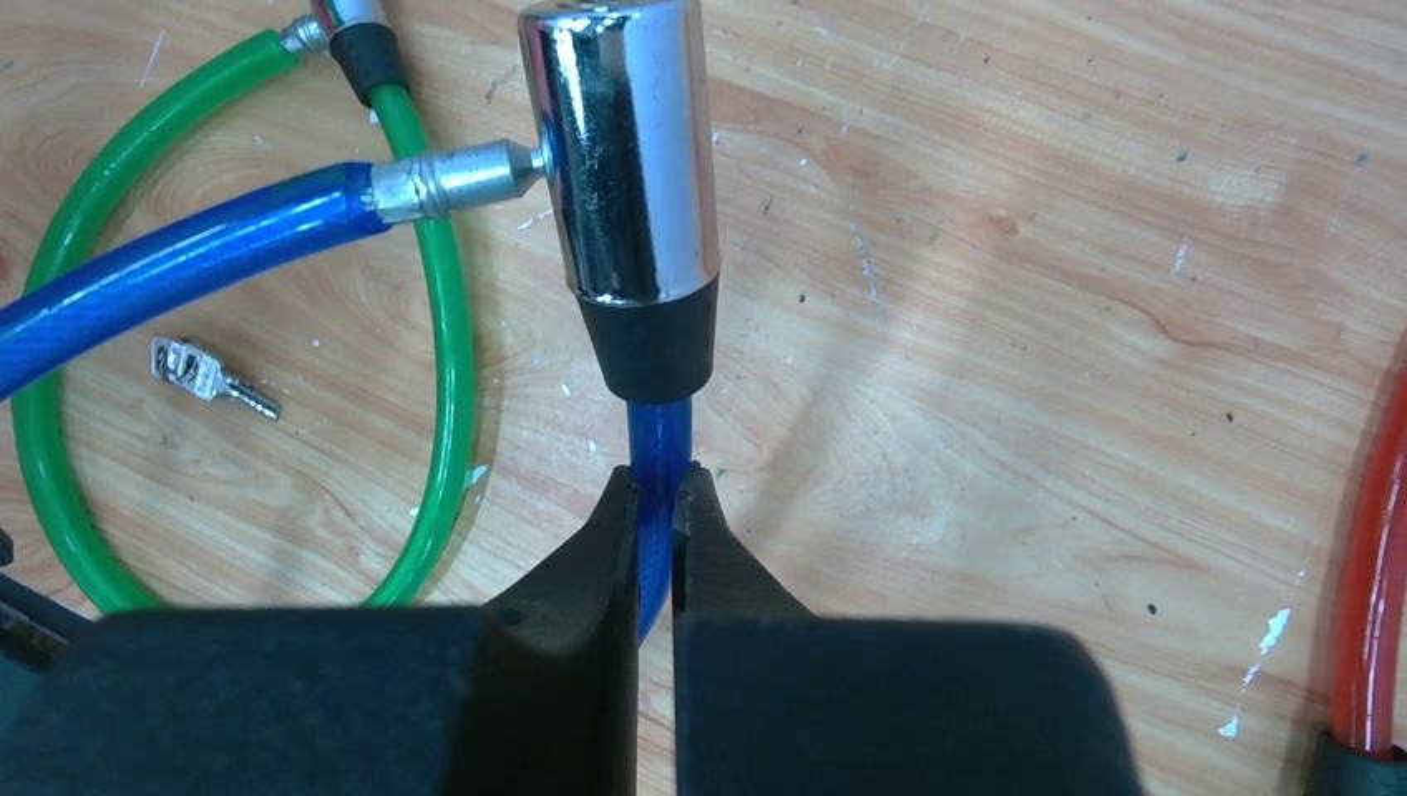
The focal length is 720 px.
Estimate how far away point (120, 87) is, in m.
0.264
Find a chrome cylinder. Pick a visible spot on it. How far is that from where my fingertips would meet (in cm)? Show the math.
Where the fingertips would meet: pixel (668, 488), depth ≈ 14.9 cm
Chrome cylinder: pixel (613, 53), depth ≈ 8.8 cm
Forward = object depth - fingertip depth = 8.8 - 14.9 = -6.1 cm
Right of the fingertips ≈ -0.4 cm
Down from the fingertips ≈ -6.2 cm
Distance = √(forward² + right² + down²) = √((-6.1)² + (-0.4)² + (-6.2)²) = 8.7 cm
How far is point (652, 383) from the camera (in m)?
0.119
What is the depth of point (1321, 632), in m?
0.206
